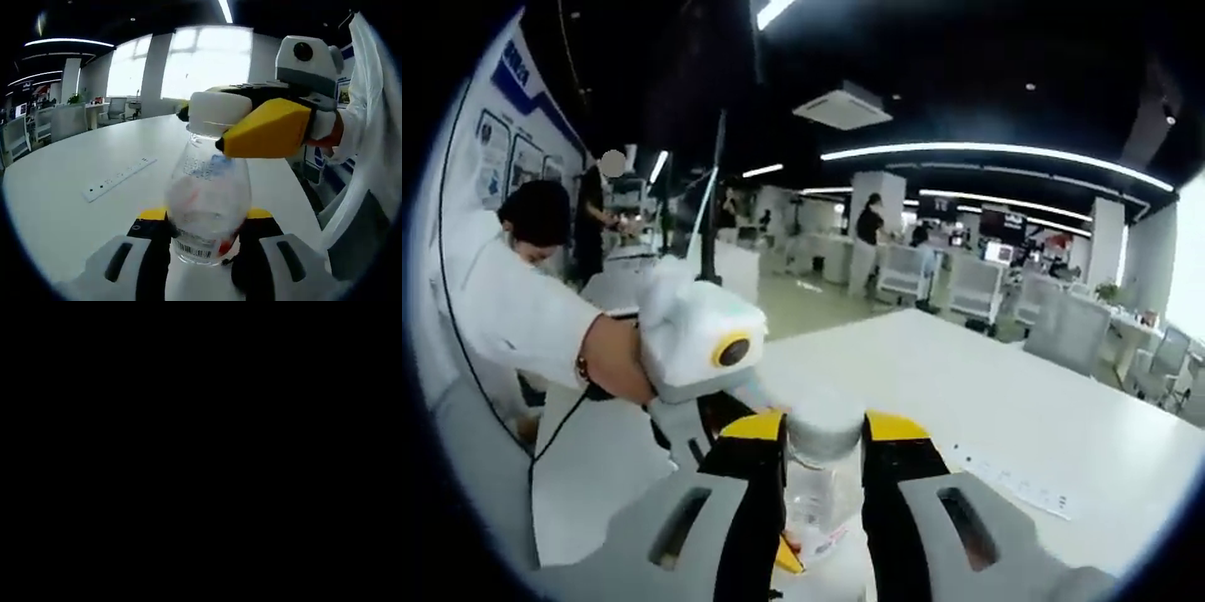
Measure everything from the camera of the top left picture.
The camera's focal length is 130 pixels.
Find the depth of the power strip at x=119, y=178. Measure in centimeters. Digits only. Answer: 31.3
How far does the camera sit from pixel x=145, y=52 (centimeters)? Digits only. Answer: 247.4
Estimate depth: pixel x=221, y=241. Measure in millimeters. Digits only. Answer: 77
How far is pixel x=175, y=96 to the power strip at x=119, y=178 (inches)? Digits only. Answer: 101.2
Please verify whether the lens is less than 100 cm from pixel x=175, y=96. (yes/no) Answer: no
